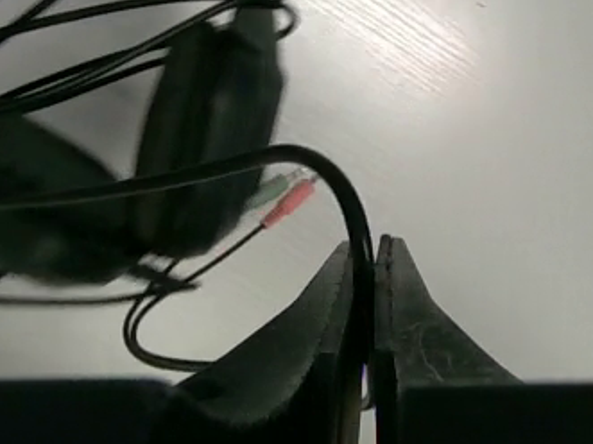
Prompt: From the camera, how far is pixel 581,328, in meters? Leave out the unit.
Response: 0.454

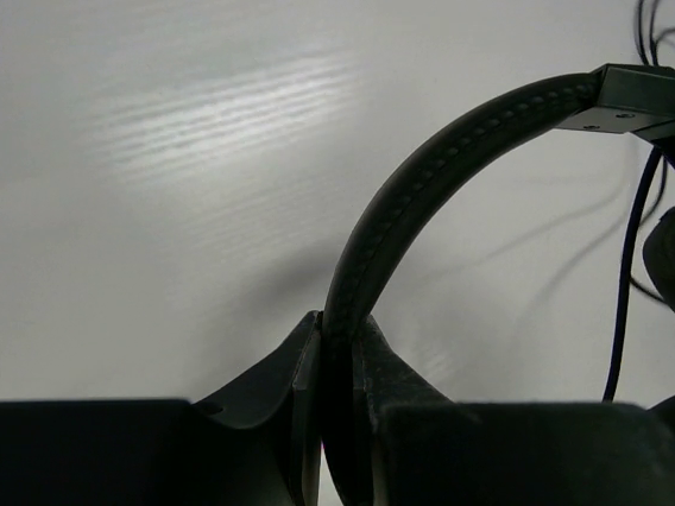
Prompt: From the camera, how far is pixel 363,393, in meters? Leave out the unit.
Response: 0.081

